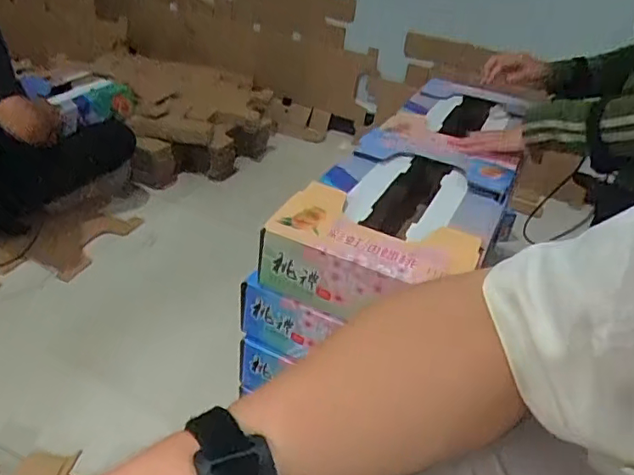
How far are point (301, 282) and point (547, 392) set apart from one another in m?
0.432

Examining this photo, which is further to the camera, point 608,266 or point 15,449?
point 15,449

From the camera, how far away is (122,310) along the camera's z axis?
147.1cm

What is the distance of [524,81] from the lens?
1.419 m

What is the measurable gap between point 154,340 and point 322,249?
0.931 m

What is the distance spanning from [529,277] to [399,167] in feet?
2.172

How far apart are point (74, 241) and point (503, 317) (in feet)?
5.068

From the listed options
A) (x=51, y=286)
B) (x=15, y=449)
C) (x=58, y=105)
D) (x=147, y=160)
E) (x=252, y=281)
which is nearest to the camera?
(x=252, y=281)

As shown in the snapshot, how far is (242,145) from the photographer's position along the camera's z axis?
7.876ft

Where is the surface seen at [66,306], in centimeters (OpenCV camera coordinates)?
(-63.3, 17.5, 140.5)

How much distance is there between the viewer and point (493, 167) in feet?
3.346

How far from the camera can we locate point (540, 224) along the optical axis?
2306 millimetres

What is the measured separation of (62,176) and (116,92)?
0.581 m

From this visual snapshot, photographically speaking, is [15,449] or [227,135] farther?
[227,135]

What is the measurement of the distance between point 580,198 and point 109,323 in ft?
6.573

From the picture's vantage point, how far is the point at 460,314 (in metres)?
0.334

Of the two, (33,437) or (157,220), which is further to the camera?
(157,220)

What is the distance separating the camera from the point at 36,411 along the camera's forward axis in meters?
1.000

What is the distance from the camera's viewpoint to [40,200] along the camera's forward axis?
1562 mm

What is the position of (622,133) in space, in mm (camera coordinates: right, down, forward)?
(477, -162, 868)

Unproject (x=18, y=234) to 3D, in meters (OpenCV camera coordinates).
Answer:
(-0.825, -0.008, 1.536)

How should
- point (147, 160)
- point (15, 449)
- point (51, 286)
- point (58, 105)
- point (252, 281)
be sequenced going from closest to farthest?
point (252, 281) → point (15, 449) → point (51, 286) → point (58, 105) → point (147, 160)

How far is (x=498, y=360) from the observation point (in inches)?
12.82
